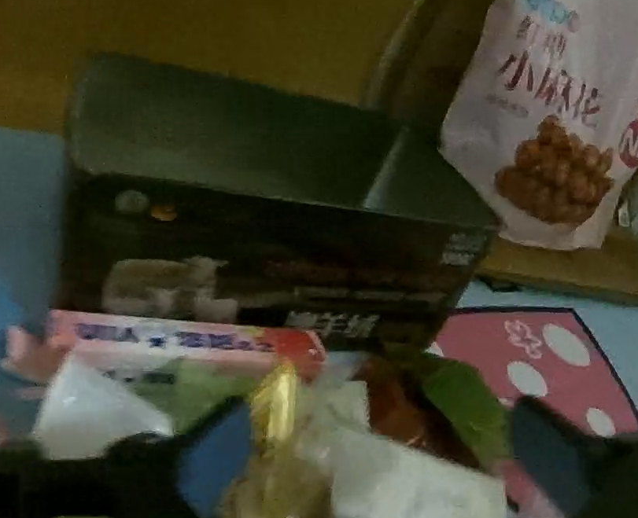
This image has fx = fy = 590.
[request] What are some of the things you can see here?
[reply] A dark box, a snack bag, a pink packet, assorted wrappers and a dotted mat
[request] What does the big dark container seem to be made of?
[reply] It looks like it is made of cardboard.
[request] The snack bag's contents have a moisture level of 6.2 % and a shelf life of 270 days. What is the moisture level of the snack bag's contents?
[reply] The moisture level is 6.2 %.
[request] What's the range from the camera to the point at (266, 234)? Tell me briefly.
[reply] 9.1 in.
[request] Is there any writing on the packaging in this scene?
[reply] Yes, there is
